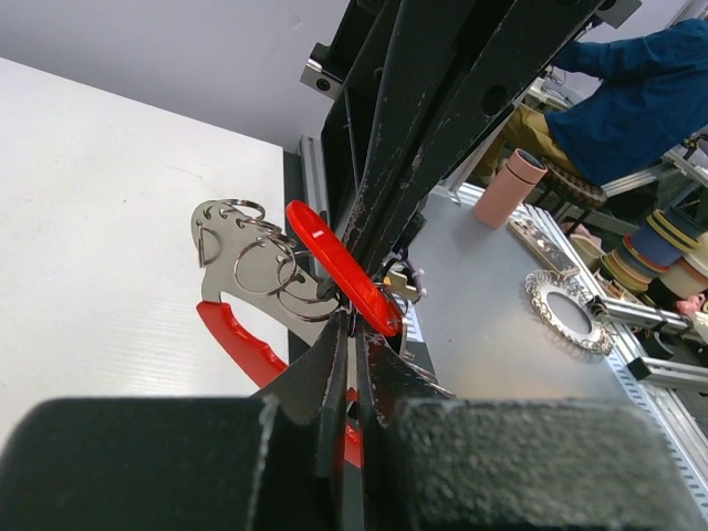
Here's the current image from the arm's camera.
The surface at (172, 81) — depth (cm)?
63.8cm.
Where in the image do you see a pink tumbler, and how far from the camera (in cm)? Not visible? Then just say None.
(508, 188), 74.8cm
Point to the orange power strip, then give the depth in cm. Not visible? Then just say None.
None
